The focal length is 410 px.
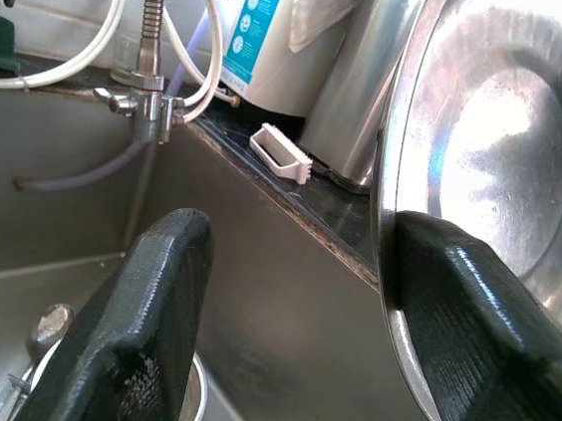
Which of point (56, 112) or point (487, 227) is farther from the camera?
point (56, 112)

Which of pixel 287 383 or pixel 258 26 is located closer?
pixel 287 383

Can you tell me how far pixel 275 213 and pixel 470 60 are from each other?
23.1cm

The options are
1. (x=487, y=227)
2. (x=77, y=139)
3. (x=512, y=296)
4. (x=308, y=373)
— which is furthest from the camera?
(x=77, y=139)

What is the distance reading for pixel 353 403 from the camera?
1.033 ft

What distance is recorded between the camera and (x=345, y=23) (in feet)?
1.348

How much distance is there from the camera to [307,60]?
0.423 metres

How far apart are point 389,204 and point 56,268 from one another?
0.466 m

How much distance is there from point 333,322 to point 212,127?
0.747ft

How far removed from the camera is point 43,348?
1.230 feet

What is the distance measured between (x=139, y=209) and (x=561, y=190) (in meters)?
0.427

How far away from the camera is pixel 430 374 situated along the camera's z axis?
8.0cm

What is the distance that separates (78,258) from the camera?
47.3 cm

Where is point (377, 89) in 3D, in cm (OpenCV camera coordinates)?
(9.4, -12.0, 38.6)

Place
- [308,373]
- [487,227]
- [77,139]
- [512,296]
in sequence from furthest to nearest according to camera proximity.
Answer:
[77,139]
[308,373]
[487,227]
[512,296]

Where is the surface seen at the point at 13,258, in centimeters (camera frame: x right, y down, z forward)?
(-28.7, 5.1, 41.6)

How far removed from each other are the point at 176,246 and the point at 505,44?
0.137m

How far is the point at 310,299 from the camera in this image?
33.1 cm

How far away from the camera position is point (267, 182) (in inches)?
13.96

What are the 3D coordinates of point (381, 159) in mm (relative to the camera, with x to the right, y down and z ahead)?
(24, -12, 95)

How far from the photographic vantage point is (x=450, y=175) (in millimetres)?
139

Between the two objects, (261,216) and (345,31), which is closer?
(261,216)

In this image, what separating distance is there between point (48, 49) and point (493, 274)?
1.442ft
